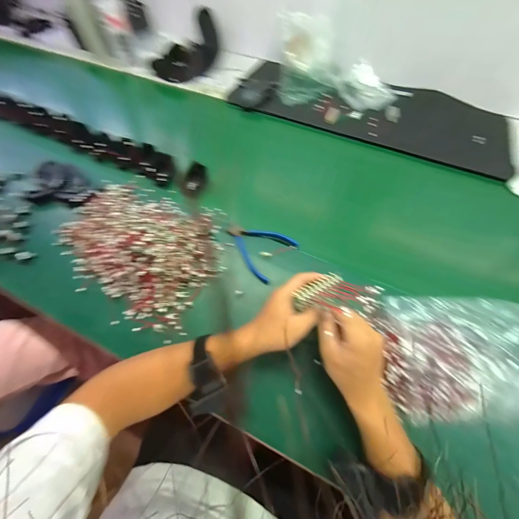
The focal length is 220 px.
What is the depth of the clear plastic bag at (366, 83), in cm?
66.4
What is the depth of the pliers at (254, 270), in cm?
42.6
